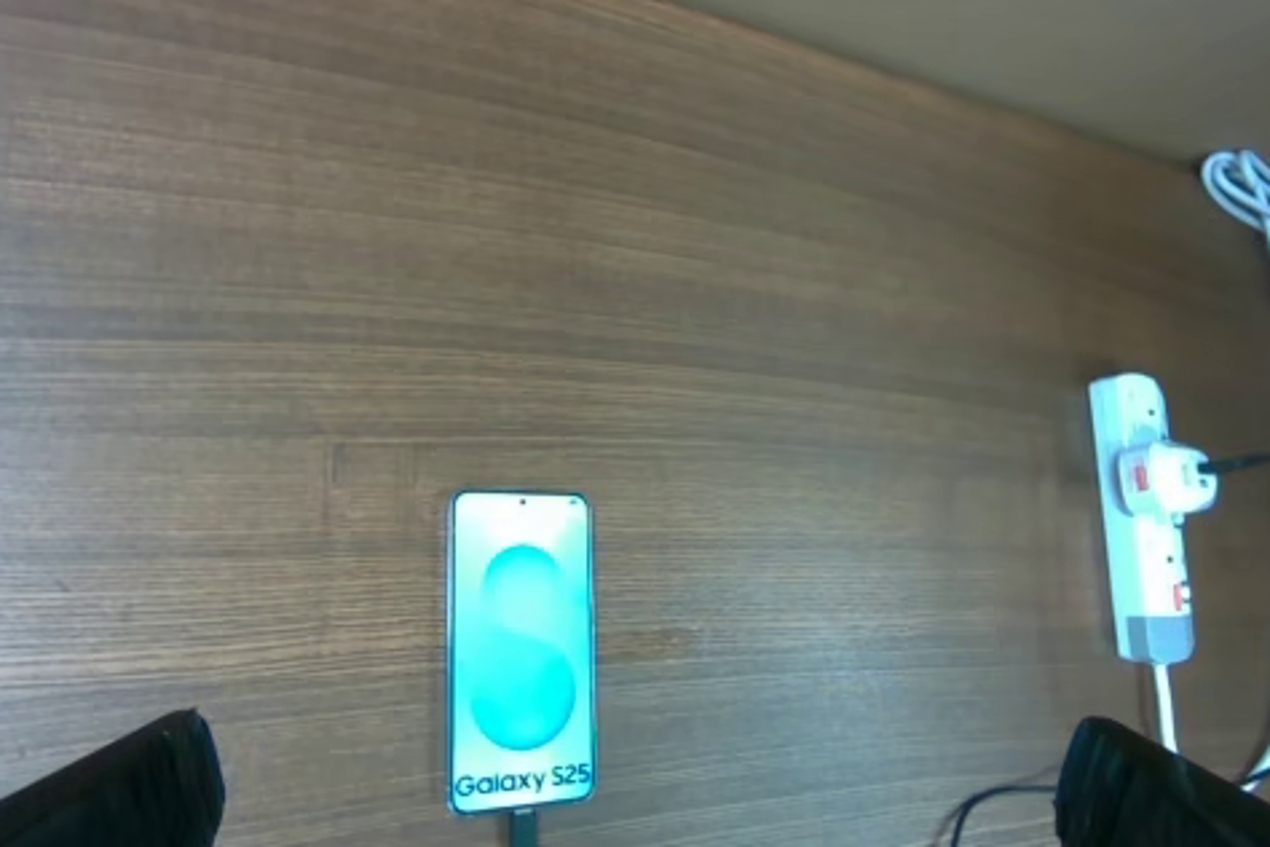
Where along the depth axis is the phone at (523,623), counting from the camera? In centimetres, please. Approximately 41.0 centimetres
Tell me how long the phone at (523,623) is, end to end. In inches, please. Approximately 5.7 inches
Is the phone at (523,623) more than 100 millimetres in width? No
